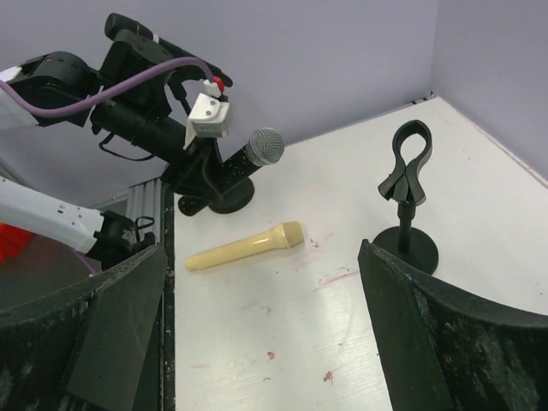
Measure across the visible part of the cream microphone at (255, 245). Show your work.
True size ≈ 23.0 cm
Edges: (189, 270), (302, 229)
Apparent size = sqrt((302 - 189)^2 + (270 - 229)^2) = 120 px
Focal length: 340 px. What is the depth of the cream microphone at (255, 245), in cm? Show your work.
Depth = focal length * true size / apparent size = 340 * 23.0 / 120 = 65.2 cm
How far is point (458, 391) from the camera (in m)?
0.072
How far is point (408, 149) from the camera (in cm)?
74.0
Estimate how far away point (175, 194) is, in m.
0.829
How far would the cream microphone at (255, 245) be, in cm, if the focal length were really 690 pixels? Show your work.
Depth = focal length * true size / apparent size = 690 * 23.0 / 120 = 132.2 cm
